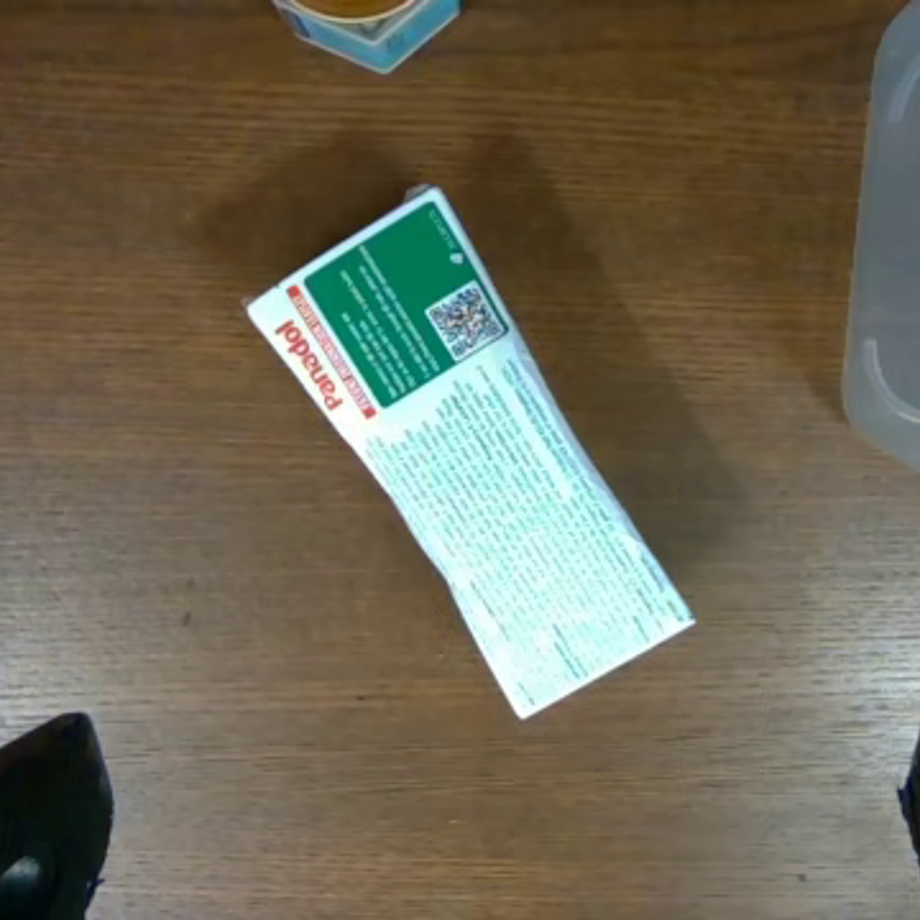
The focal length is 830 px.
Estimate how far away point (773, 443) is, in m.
0.227
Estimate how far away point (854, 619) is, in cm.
24.0
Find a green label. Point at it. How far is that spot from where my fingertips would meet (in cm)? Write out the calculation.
Where the fingertips would meet: pixel (508, 757), depth ≈ 9.5 cm
Green label: pixel (402, 297), depth ≈ 18.5 cm
Ahead = object depth - fingertip depth = 18.5 - 9.5 = 9.0 cm
Right of the fingertips ≈ -2.4 cm
Down from the fingertips ≈ -7.1 cm
Straight-line distance = sqrt(ahead^2 + right^2 + down^2) = sqrt(9.0^2 + (-2.4)^2 + (-7.1)^2) = 11.7 cm
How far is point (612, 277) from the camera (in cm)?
21.5
